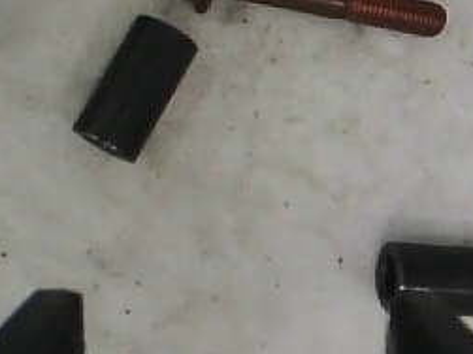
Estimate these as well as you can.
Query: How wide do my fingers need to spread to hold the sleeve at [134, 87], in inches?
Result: Best guess: 0.7 in.
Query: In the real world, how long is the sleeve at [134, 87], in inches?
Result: Roughly 1.4 in at its longest.
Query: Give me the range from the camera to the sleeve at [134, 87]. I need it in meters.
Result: 0.223 m.
